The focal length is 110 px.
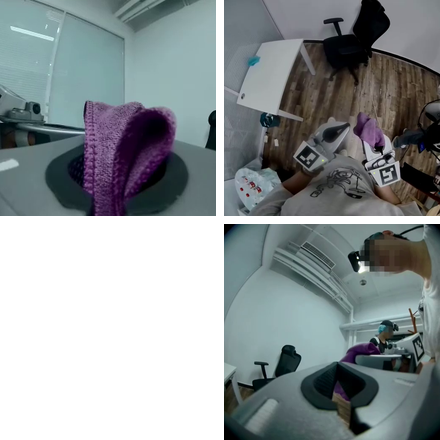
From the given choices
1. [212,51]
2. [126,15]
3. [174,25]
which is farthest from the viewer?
[126,15]

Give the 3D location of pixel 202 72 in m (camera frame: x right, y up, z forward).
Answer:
(1.202, 0.385, 1.089)

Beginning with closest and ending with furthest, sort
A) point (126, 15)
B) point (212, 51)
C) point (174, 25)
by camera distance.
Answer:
1. point (212, 51)
2. point (174, 25)
3. point (126, 15)

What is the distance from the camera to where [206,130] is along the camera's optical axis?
1118mm

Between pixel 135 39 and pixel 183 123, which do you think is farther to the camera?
pixel 135 39

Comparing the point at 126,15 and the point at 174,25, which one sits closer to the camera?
the point at 174,25

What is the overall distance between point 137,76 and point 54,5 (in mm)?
1762

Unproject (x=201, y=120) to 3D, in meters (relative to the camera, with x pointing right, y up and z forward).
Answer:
(1.140, -0.219, 1.166)

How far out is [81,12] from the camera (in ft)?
4.324

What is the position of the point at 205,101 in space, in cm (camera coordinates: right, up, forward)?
(118.6, 0.9, 110.3)

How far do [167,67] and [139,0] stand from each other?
3.978 ft

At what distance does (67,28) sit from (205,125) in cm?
219.2

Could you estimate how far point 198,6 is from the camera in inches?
35.48

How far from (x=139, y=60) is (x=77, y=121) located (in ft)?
4.896

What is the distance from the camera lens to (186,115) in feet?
4.321

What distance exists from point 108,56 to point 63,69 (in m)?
0.731

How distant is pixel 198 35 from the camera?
1.031m

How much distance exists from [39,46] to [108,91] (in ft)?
3.643

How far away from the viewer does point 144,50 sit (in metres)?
1.802

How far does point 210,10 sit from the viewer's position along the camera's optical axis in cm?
78.5

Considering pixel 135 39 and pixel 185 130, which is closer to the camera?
pixel 185 130

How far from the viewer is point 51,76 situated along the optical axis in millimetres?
1245

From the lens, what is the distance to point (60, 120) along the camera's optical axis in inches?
53.18
